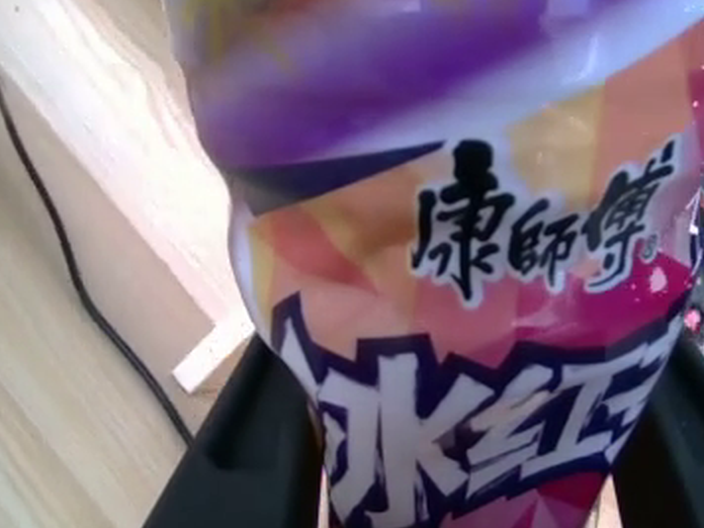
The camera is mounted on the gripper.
1. Estimate depth: the point at [210, 202].
Approximately 500mm.
2. Guess how far the point at [153, 32] is from the lens.
Approximately 545mm.
3. What's the distance from my viewpoint to the point at [93, 62]?
Approximately 547mm.
4. Estimate the camera's range to the point at [208, 378].
Approximately 316mm.
5. Which would the camera see as farther away: the point at [212, 265] or the point at [2, 40]?
The point at [2, 40].
6. how far away is the point at [153, 32] from the point at [93, 62]
Approximately 53mm.
7. What is the Euclidean distance between the point at [212, 265] and the point at [210, 202]?
Approximately 61mm.
